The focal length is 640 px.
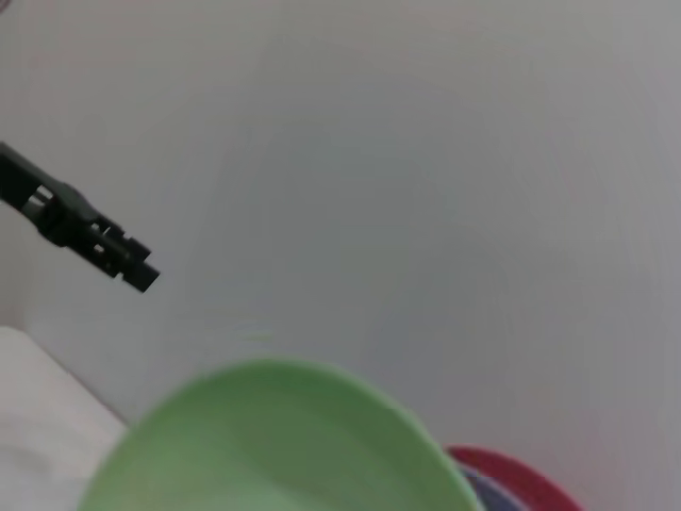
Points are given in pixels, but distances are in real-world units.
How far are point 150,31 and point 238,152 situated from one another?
0.21m

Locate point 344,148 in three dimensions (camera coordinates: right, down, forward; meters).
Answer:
(-0.003, -0.101, 0.601)

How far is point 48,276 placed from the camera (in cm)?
88.7

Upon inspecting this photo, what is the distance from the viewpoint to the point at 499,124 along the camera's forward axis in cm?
51.8

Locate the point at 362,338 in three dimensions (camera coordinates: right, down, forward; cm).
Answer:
(1.3, 7.3, 58.1)

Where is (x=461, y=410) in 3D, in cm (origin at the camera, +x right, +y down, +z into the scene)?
(9.2, 12.4, 52.4)

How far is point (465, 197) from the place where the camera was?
1.742ft

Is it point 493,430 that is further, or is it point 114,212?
point 114,212

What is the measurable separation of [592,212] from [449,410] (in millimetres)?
193

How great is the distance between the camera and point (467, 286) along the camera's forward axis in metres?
0.53

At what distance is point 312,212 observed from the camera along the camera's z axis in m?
0.62

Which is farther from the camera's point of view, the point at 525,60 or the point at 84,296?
the point at 84,296

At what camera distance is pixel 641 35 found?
46.2 centimetres

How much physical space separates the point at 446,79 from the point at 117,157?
0.44m

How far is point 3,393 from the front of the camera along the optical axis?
709mm

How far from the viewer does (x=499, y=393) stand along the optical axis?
50.7 cm

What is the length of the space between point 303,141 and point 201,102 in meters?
0.15

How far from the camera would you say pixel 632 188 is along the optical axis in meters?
0.46

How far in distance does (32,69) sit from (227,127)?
1.293ft

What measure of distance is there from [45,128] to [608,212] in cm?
73.2

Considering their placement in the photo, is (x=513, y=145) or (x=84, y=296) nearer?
(x=513, y=145)
